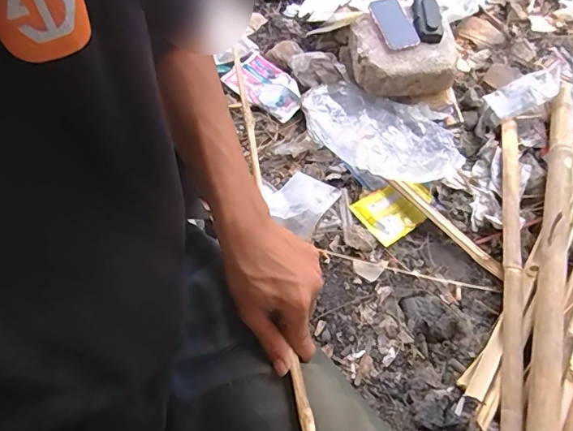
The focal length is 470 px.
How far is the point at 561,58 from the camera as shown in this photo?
105.2 centimetres

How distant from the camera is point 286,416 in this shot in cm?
42.9

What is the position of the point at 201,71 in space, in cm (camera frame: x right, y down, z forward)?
(-8.0, -13.7, 44.9)

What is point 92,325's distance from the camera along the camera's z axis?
34.9 cm

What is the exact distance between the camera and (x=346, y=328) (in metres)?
0.78

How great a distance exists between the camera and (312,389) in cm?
45.3

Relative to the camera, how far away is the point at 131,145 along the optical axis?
33.5cm

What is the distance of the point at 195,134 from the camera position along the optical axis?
0.44 m

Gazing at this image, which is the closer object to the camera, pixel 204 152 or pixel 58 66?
pixel 58 66

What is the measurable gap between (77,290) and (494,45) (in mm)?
1040

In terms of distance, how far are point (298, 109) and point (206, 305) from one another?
597mm

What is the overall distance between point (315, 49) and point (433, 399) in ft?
2.44

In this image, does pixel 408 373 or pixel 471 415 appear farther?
pixel 408 373

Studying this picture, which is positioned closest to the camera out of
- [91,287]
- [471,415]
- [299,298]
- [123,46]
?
[123,46]

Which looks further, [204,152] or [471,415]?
[471,415]

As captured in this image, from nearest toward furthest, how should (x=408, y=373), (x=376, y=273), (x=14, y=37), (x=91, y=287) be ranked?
1. (x=14, y=37)
2. (x=91, y=287)
3. (x=408, y=373)
4. (x=376, y=273)

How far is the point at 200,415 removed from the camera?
1.415ft

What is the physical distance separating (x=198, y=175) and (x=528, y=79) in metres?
0.83

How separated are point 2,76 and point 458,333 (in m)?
0.73

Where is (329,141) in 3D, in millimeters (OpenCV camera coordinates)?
(84, -145, 930)

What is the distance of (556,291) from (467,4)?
26.75 inches

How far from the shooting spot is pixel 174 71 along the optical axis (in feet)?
1.43

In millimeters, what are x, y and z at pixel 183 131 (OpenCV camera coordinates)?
(-94, -78, 435)
